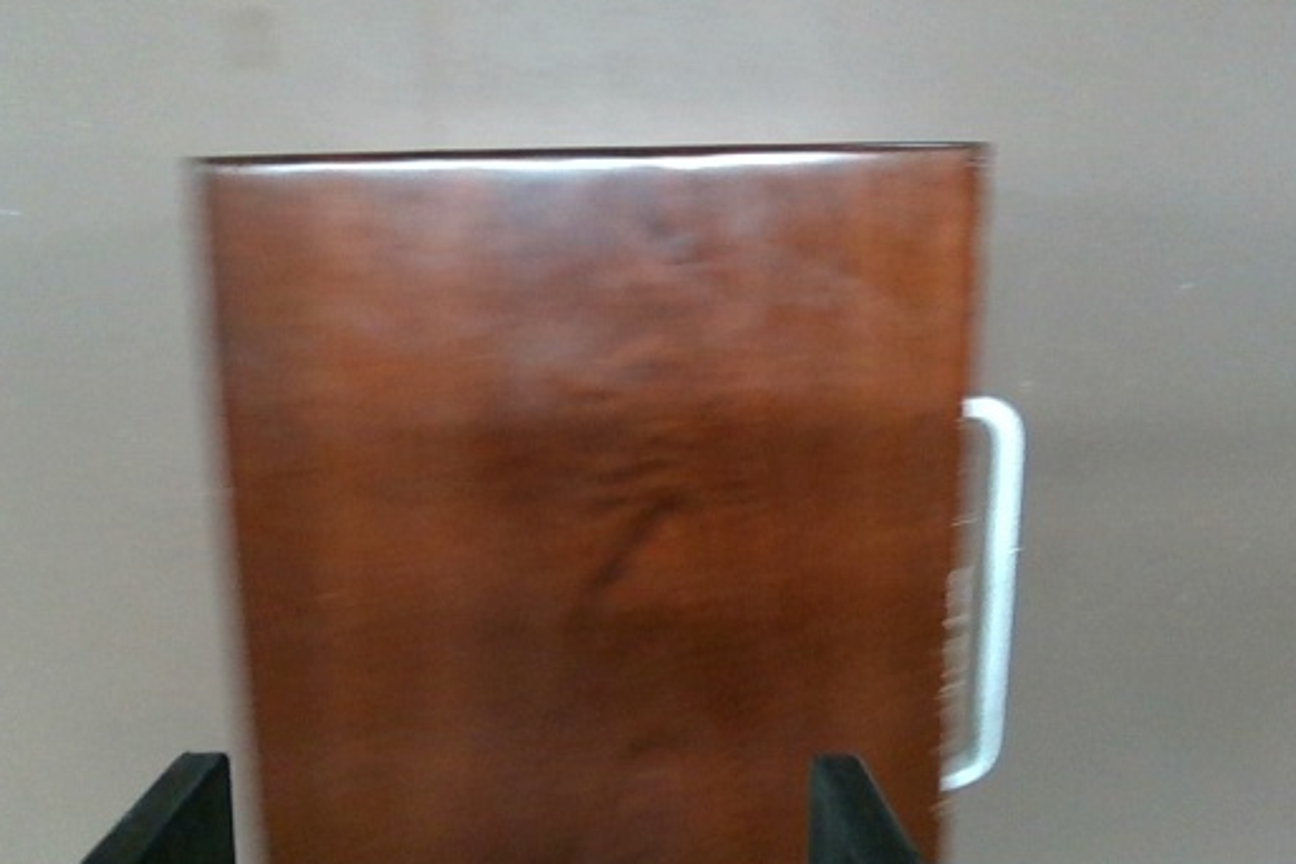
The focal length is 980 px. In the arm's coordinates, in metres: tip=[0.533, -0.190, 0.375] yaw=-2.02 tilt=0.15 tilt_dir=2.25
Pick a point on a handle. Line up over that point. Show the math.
Handle: at (999, 420)
Going straight down, the gripper lands at: (585, 488)
Gap right in the image ≈ 0.172 m
Gap up in the image ≈ 0.001 m
Image right, in the arm's axes = (cos(yaw), sin(yaw)) = (cos(-2.02), sin(-2.02)) = (-0.434, -0.901)
Image up, in the arm's axes = (-sin(yaw), cos(yaw)) = (0.901, -0.434)
Move = gap right × image right + gap up × image up = 0.172 × (-0.434, -0.901) + 0.001 × (0.901, -0.434) = (-0.074, -0.155) m
Target = tip + move = (0.533, -0.190) + (-0.074, -0.155) = (0.459, -0.345) m
Distance to move = √((-0.074)² + (-0.155)²) = 0.172 m
Already lined up (within 0.02 m)? 0.172 ≥ 0.02, so no
